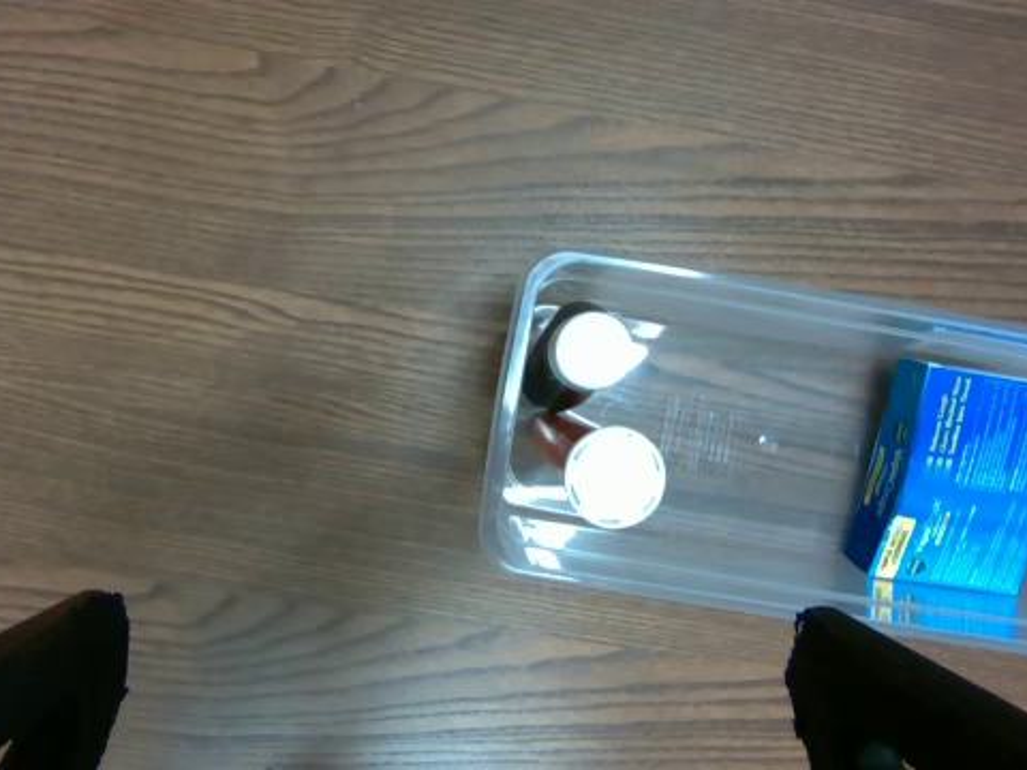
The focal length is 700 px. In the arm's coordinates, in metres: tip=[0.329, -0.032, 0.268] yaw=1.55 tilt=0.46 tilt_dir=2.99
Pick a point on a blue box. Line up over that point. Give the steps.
Blue box: pixel (978, 428)
Going straight down, the gripper lands at: (422, 448)
Error right in the image ≈ 0.275 m
Error up in the image ≈ 0.015 m
Image right, in the arm's axes = (cos(yaw), sin(yaw)) = (cos(1.55), sin(1.55)) = (0.021, 1.000)
Image up, in the arm's axes = (-sin(yaw), cos(yaw)) = (-1.000, 0.021)
Move = error right × image right + error up × image up = 0.275 × (0.021, 1.000) + 0.015 × (-1.000, 0.021) = (-0.009, 0.275) m
Goal = tip + move = (0.329, -0.032) + (-0.009, 0.275) = (0.320, 0.243) m
Distance to move = √((-0.009)² + 0.275²) = 0.275 m
Lined up to begin with (within 0.02 m)? 0.275 ≥ 0.02, so no
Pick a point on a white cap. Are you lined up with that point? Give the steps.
White cap: pixel (612, 471)
Going straight down, the gripper lands at: (422, 448)
Error right in the image ≈ 0.062 m
Error up in the image ≈ 0.005 m, ignoring height (the point only appears below the landing spot because of the viewpoint)
Image right, in the arm's axes = (cos(yaw), sin(yaw)) = (cos(1.55), sin(1.55)) = (0.021, 1.000)
Image up, in the arm's axes = (-sin(yaw), cos(yaw)) = (-1.000, 0.021)
Move = error right × image right + error up × image up = 0.062 × (0.021, 1.000) + 0.005 × (-1.000, 0.021) = (-0.004, 0.062) m
Goal = tip + move = (0.329, -0.032) + (-0.004, 0.062) = (0.325, 0.030) m
Distance to move = √((-0.004)² + 0.062²) = 0.062 m
Lined up (within 0.02 m)? 0.062 ≥ 0.02, so no
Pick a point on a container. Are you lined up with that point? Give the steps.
Container: pixel (749, 394)
Going straight down, the gripper lands at: (422, 448)
Error right in the image ≈ 0.178 m
Error up in the image ≈ 0.030 m
Image right, in the arm's axes = (cos(yaw), sin(yaw)) = (cos(1.55), sin(1.55)) = (0.021, 1.000)
Image up, in the arm's axes = (-sin(yaw), cos(yaw)) = (-1.000, 0.021)
Move = error right × image right + error up × image up = 0.178 × (0.021, 1.000) + 0.030 × (-1.000, 0.021) = (-0.026, 0.179) m
Goal = tip + move = (0.329, -0.032) + (-0.026, 0.179) = (0.303, 0.147) m
Distance to move = √((-0.026)² + 0.179²) = 0.181 m
Lined up (within 0.02 m)? 0.181 ≥ 0.02, so no
